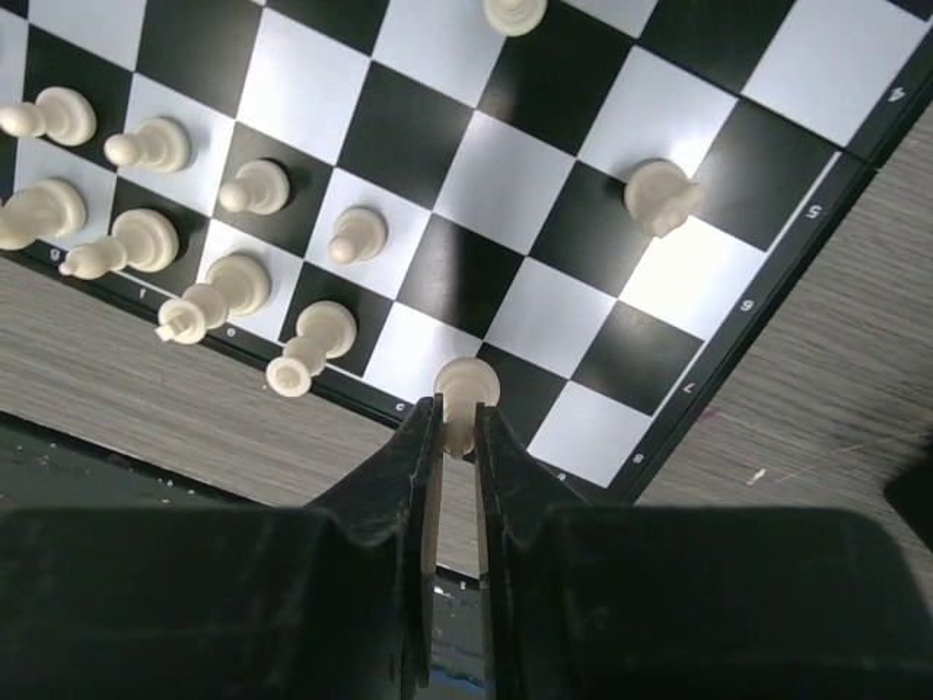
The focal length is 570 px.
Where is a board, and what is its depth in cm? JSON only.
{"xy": [493, 146], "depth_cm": 16.1}
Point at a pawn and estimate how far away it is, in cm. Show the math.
Position in the image: (60, 115)
Opposite edges: (48, 89), (48, 134)
Apparent span = 134 - 89 = 45 px
Real span ~ 1.3 cm
Distance from the camera = focal length * real span / apparent span = 570 * 1.3 / 45 = 16.5 cm
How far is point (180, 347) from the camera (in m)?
0.219
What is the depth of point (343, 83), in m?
0.159
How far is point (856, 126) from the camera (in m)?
0.151
